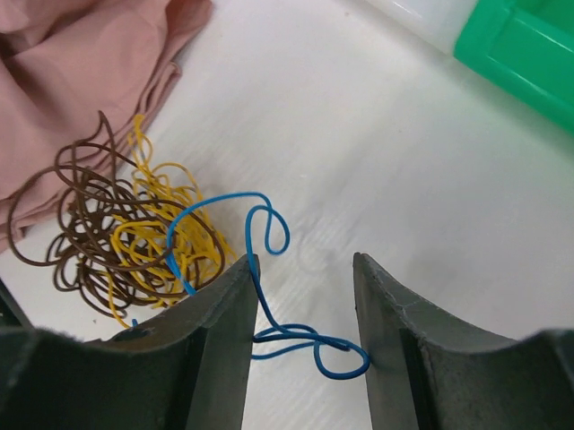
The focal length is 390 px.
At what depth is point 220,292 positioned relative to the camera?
0.10m

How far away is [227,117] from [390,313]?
0.593 feet

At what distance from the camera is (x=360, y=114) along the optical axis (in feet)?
0.69

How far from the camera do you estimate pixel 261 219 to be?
0.703 ft

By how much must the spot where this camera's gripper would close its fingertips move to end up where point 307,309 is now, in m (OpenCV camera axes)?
(0.004, 0.031, 0.046)

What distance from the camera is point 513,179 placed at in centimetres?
18.0

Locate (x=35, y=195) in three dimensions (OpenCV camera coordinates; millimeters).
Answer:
(-153, -12, 243)

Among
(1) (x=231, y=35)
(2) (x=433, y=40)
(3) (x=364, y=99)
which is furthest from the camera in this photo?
(1) (x=231, y=35)

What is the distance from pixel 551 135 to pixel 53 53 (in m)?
0.31

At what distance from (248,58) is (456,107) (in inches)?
5.02

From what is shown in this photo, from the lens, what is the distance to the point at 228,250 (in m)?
0.21

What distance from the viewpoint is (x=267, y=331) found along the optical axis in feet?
0.65

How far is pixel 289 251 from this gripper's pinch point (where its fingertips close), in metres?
0.06

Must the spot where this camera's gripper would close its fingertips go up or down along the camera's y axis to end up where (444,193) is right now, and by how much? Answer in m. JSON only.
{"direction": "up", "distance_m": 0.028}

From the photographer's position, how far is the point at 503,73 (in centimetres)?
16.2

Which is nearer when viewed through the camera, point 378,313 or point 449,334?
point 449,334

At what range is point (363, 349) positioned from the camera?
0.12 metres

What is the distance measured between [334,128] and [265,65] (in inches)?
2.47

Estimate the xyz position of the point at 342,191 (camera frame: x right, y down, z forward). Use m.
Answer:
(0.029, -0.013, 0.204)

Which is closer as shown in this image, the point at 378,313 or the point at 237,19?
the point at 378,313

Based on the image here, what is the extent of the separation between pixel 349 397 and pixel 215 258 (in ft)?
0.31

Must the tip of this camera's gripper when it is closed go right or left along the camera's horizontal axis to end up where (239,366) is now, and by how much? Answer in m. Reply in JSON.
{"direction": "left", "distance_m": 0.019}

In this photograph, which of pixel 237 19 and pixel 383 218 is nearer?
pixel 383 218

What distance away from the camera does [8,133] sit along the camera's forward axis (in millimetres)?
245

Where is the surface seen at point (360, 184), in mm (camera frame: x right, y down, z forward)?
(39, -16, 202)

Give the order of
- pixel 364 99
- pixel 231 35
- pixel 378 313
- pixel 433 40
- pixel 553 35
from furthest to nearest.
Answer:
1. pixel 231 35
2. pixel 364 99
3. pixel 433 40
4. pixel 553 35
5. pixel 378 313

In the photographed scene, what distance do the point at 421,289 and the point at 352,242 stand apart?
0.04 m
